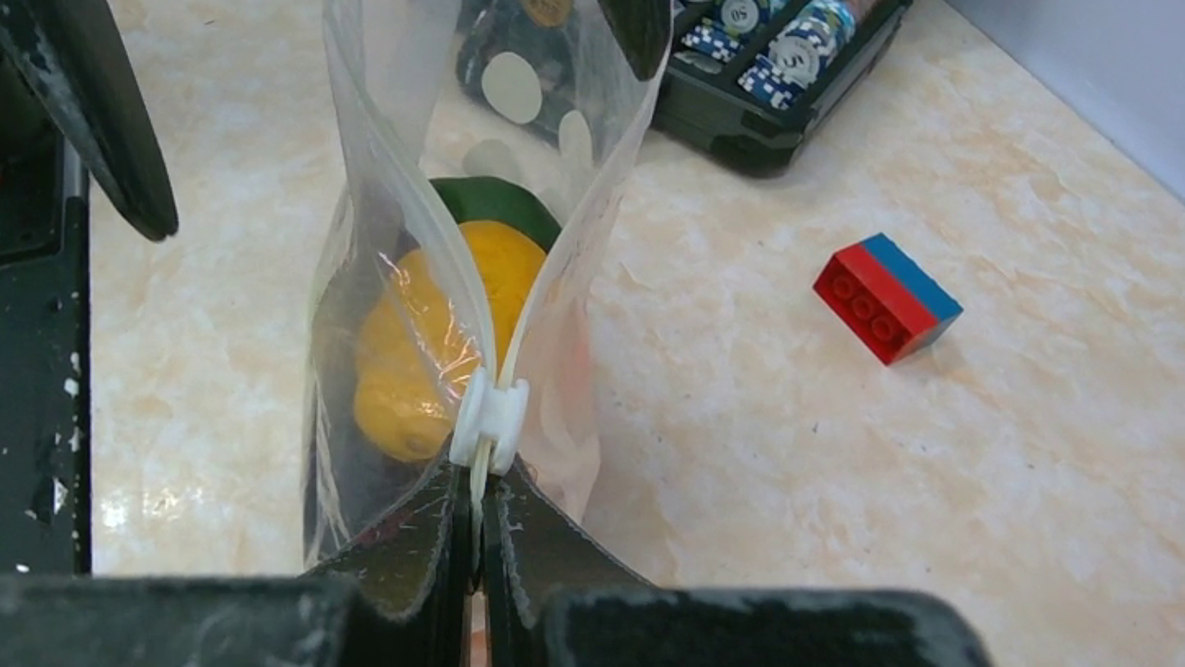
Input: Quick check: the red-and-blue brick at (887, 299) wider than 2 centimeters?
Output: Yep
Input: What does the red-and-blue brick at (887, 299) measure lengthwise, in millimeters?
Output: 69 millimeters
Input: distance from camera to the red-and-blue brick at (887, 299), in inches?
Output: 15.1 inches
